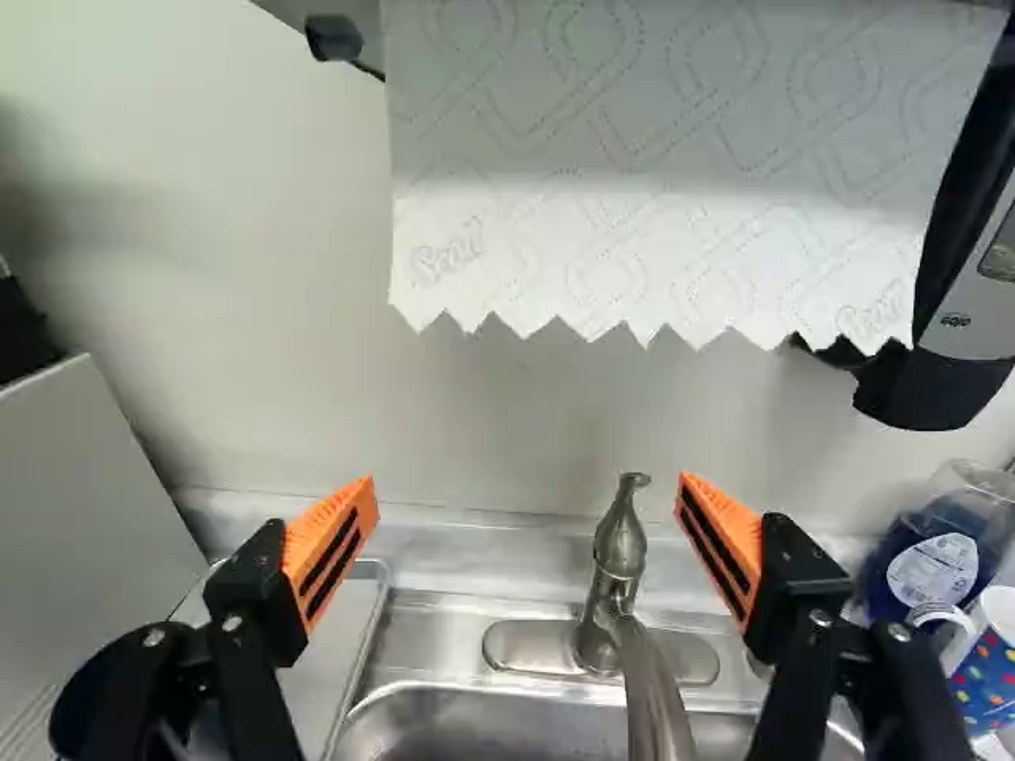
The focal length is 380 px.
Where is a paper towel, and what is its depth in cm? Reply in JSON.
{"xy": [706, 167], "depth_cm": 13.3}
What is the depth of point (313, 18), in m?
0.153
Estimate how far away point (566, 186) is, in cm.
13.7
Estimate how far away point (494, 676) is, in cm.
40.3
